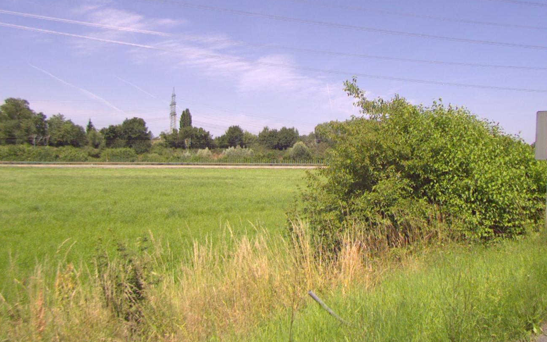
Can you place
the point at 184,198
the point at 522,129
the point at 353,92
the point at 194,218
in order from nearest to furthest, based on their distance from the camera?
the point at 353,92 → the point at 522,129 → the point at 194,218 → the point at 184,198

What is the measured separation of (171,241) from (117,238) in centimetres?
234

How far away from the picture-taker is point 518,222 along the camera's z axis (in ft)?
34.3

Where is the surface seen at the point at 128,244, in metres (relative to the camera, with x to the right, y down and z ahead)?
(-4.71, 2.30, 13.86)

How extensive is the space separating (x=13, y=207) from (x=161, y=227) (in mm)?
9544

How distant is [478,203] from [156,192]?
2862 centimetres

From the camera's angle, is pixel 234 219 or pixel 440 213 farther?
pixel 234 219

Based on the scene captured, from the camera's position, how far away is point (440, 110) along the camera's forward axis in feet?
34.9

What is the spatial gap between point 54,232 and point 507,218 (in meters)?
15.0

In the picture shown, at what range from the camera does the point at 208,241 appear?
558 inches

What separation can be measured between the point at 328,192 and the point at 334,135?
167 centimetres

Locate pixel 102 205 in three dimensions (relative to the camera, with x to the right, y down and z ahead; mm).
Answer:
(-9158, 1787, 22815)

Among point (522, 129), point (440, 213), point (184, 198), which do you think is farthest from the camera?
point (184, 198)

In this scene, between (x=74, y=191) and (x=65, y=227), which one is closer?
(x=65, y=227)

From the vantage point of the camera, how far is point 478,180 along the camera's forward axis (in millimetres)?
9611

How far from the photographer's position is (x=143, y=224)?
59.2ft

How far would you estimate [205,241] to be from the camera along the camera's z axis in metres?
14.1

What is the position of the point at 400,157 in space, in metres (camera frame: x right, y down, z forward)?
(2.62, -0.27, 8.59)

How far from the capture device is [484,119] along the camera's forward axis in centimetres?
1223

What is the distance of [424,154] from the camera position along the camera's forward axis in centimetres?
835

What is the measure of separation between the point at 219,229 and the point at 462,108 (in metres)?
10.3

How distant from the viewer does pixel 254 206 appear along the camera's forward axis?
24.0 metres

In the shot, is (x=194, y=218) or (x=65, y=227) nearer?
(x=65, y=227)
